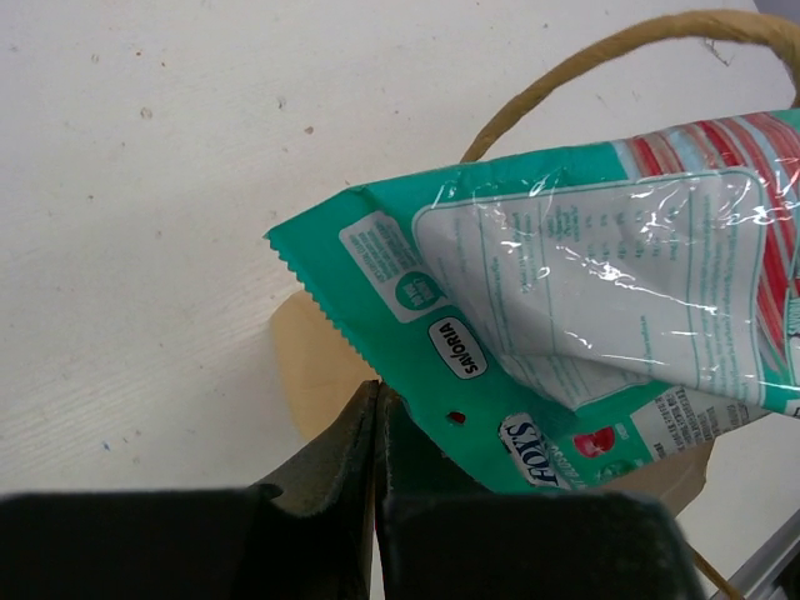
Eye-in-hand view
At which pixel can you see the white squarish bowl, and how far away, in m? can't see any white squarish bowl
Give the pixel coordinates of the teal-white packet. (563, 289)
